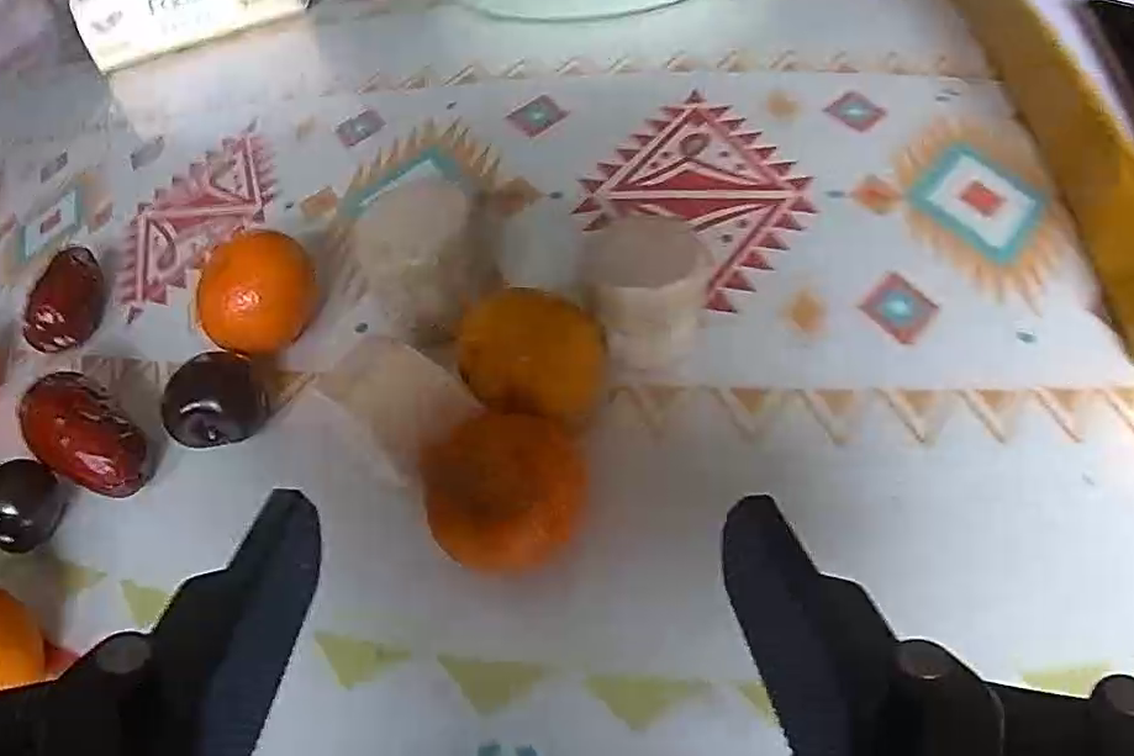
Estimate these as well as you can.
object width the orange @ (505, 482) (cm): 3.1
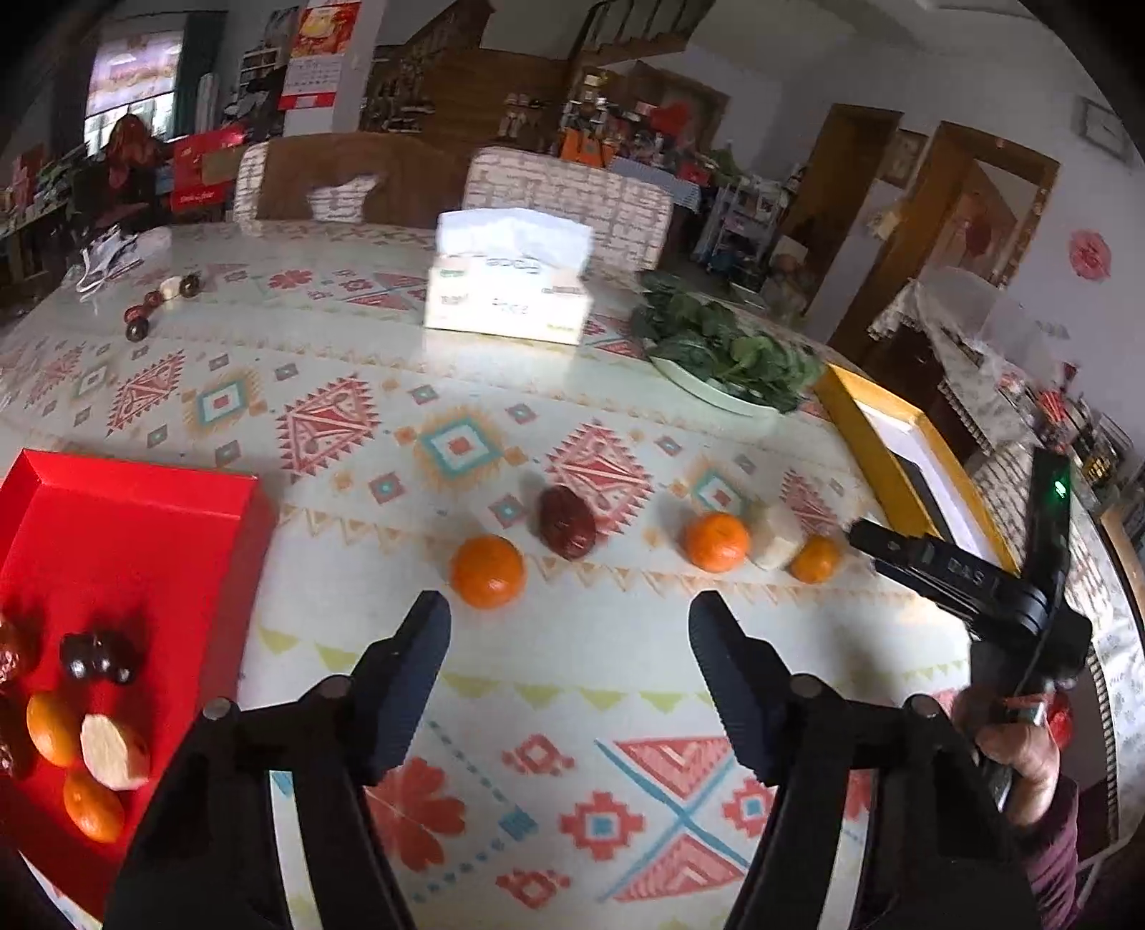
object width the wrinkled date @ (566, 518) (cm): 2.8
